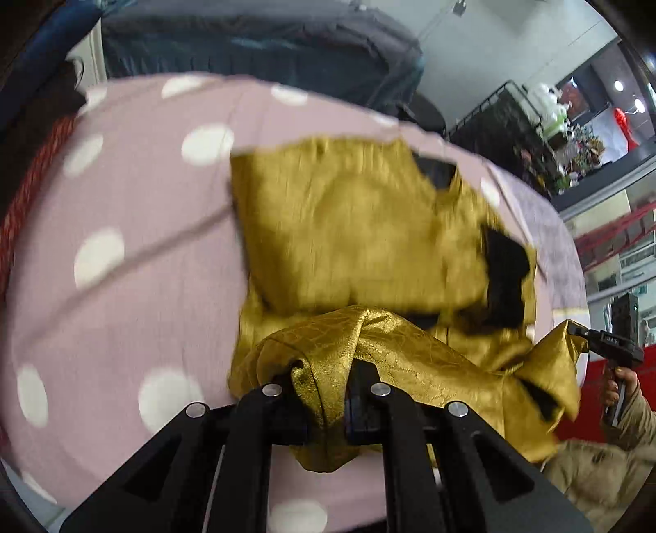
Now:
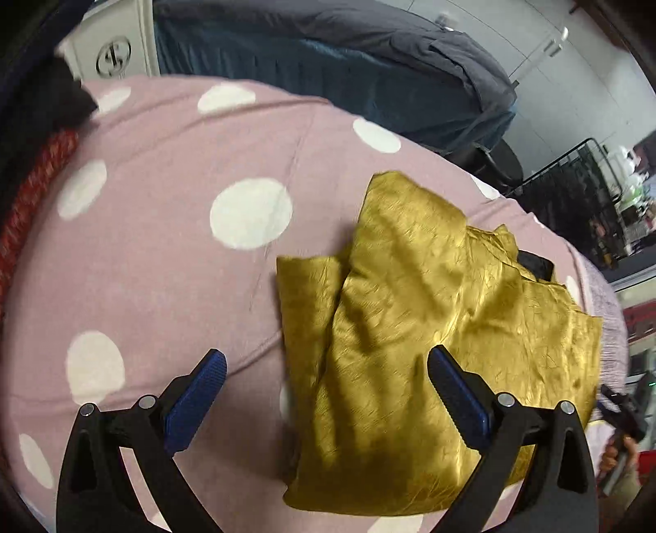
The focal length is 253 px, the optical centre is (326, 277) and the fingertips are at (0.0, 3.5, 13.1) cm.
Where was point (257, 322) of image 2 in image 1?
[215, 202]
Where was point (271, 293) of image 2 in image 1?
[223, 187]
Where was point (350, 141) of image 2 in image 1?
[270, 99]
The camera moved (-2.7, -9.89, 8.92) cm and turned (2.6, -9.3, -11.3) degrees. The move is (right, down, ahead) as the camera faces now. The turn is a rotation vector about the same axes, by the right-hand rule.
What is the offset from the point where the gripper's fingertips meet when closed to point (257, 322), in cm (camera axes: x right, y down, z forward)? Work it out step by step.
Same point in image 1: (215, 202)
Lens distortion: too large to triangulate
Estimated depth ~ 20.4 cm
Right of the camera ~ -5.8 cm
Down from the camera ~ 3.8 cm
From the fingertips = (right, down, depth) - fingertips = (-5.8, 3.8, 20.4) - (0.0, 3.5, 13.1) = (-5.8, 0.3, 7.3) cm
Between the fingers? no
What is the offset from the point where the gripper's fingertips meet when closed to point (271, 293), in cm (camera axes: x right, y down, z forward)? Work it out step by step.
Same point in image 1: (223, 187)
Lens distortion: too large to triangulate
Estimated depth ~ 21.3 cm
Right of the camera = (x - centre x) * depth / focal length = (271 - 326) * 21.3 / 253 = -4.6 cm
Down from the camera = (y - centre y) * depth / focal length = (293 - 277) * 21.3 / 253 = 1.3 cm
From the fingertips = (right, down, depth) - fingertips = (-4.6, 1.3, 21.3) - (0.0, 3.5, 13.1) = (-4.6, -2.2, 8.2) cm
Between the fingers? no
